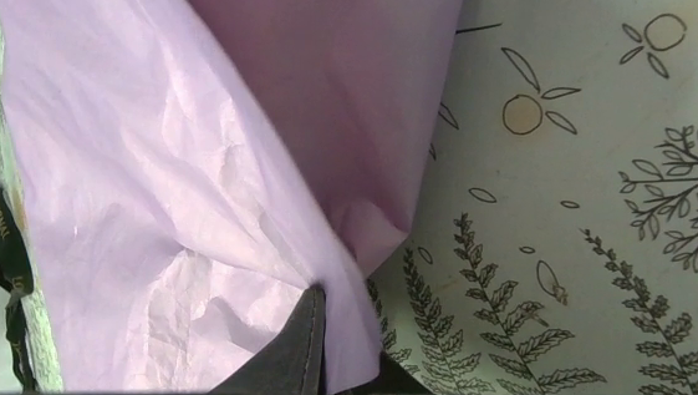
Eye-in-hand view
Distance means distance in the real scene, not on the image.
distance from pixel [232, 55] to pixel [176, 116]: 3.2 centimetres
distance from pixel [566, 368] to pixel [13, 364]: 79.2 centimetres
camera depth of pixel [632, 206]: 9.6 centimetres
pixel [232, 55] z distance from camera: 16.0 centimetres
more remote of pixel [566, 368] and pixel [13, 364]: Pixel [13, 364]
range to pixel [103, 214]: 21.3 centimetres
